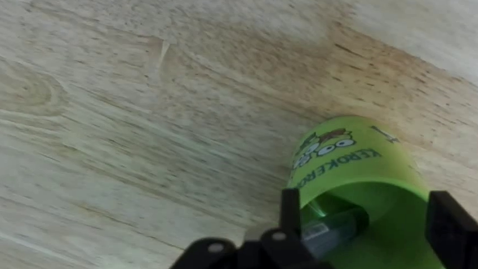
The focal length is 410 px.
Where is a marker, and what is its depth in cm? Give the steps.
Pixel: (336, 231)
Edges: (327, 215), (345, 243)
Span in the image = √((345 - 327)² + (243 - 215)²) = 33 px
Actual span ≈ 2.3 cm
Distance = focal length × actual span / span in the image = 410 × 2.3 / 33 = 28.6 cm
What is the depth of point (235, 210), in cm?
30.5
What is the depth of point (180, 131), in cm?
28.0
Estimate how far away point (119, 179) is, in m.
0.298
